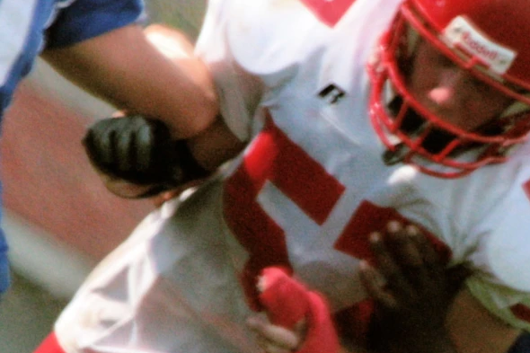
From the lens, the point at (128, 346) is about 162 centimetres away.
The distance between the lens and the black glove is 150 centimetres.
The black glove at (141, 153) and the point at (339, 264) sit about 26 centimetres from each other.
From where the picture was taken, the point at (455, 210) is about 146 centimetres away.
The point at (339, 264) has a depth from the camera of 153 centimetres.
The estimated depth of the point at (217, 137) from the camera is 159 centimetres.
